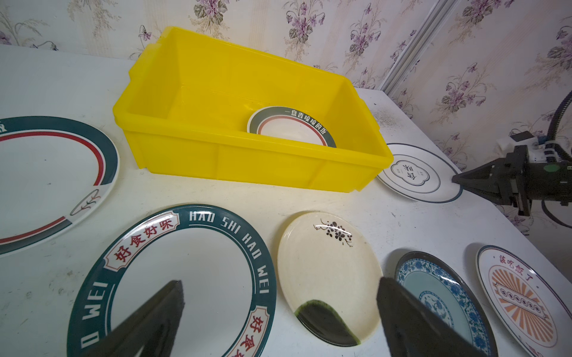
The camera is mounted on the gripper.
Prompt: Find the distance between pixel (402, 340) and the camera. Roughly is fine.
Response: roughly 8 cm

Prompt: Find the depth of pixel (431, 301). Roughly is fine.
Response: roughly 29 cm

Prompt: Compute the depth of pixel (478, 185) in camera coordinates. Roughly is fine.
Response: roughly 37 cm

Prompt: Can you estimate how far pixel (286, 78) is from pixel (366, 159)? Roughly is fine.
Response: roughly 24 cm

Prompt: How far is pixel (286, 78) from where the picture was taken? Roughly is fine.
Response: roughly 42 cm

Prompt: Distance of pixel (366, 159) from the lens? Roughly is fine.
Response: roughly 29 cm

